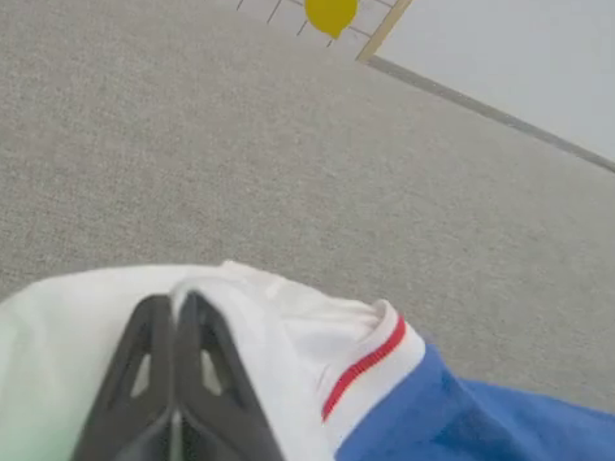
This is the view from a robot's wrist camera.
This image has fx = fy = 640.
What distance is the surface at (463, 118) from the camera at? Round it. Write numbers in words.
forty-nine centimetres
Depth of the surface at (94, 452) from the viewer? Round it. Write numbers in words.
seven centimetres
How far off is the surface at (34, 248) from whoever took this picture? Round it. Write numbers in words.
twenty-one centimetres
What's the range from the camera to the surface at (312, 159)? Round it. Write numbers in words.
thirty-four centimetres
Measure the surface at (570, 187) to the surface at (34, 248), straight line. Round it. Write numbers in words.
forty centimetres
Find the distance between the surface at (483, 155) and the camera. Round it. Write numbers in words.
forty-six centimetres
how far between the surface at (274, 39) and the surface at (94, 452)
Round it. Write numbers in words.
thirty-nine centimetres
